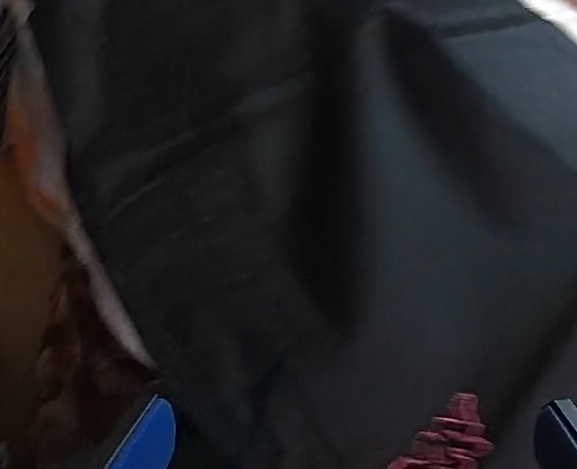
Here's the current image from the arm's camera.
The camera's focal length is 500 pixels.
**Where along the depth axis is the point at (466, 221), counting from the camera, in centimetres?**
The depth is 20.8 centimetres.

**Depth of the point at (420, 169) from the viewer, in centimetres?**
Depth: 21.6 centimetres.

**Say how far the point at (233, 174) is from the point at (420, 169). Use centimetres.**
It's about 8.3 centimetres.

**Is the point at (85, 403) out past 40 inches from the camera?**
no

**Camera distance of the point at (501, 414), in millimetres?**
Somewhere near 166 millimetres.

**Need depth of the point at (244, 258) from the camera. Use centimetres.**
19.6 centimetres or so.

